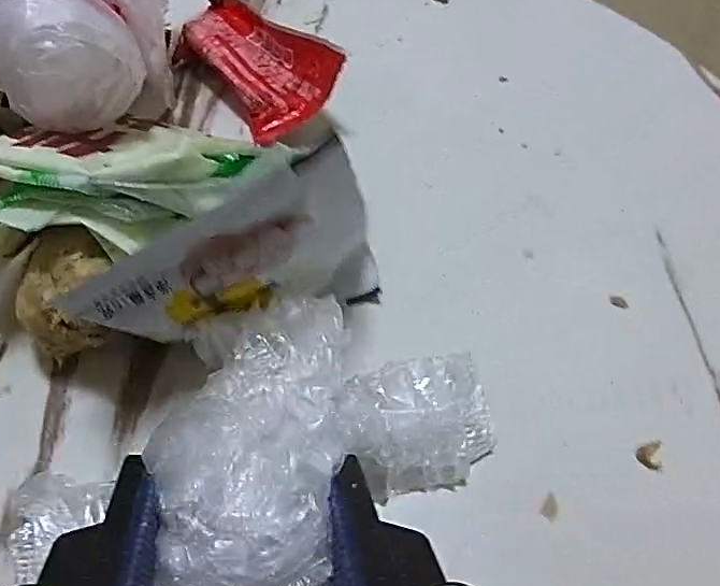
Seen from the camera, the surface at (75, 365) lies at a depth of 6 in.
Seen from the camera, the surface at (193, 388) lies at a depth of 6 in.
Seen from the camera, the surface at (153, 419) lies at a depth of 5 in.
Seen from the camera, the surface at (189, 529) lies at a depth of 4 in.
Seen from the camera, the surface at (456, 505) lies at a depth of 5 in.
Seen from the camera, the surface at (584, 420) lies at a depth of 6 in.
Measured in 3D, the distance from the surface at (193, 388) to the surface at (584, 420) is 4 in.
